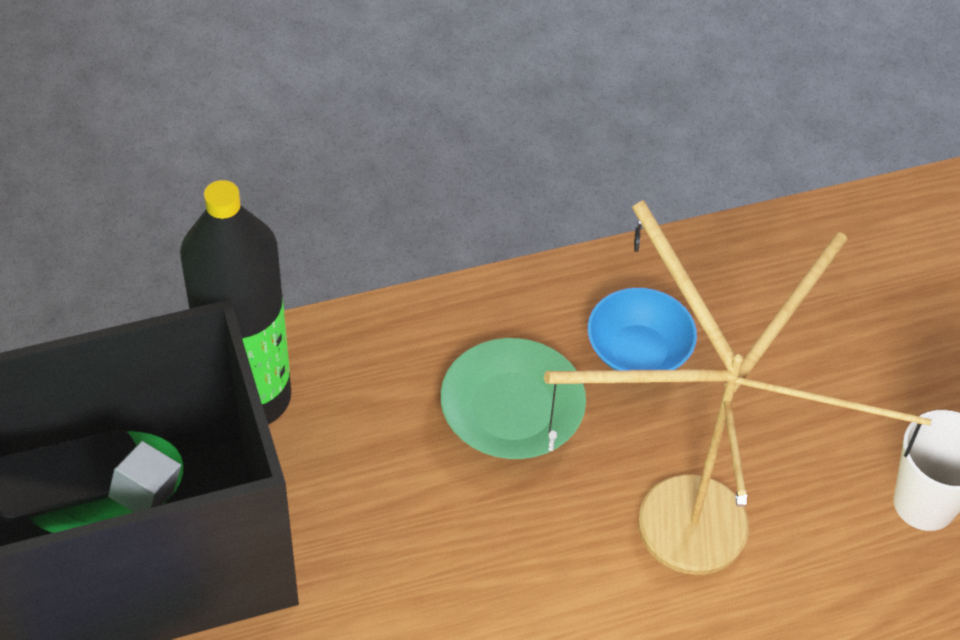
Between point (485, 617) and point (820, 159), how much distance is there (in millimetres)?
1450

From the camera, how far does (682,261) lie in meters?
1.87

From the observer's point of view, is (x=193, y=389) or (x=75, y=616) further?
(x=193, y=389)

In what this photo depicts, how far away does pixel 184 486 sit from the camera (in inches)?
65.90

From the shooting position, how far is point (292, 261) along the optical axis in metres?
2.67

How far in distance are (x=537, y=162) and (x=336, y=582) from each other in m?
1.31

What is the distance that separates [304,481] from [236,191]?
332mm

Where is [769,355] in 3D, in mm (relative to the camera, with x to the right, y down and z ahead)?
(302, 37, 1795)

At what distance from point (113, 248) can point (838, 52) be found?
4.201ft

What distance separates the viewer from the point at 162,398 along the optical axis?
5.284 feet

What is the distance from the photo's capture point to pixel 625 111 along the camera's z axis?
113.35 inches

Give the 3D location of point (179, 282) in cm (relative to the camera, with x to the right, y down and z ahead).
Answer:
(-46.0, -5.7, 263.3)

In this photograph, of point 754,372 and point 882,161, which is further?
point 882,161

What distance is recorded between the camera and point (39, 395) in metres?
1.55

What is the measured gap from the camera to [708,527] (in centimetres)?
165.4

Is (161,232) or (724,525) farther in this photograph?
(161,232)

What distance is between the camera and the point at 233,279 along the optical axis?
1.53 metres
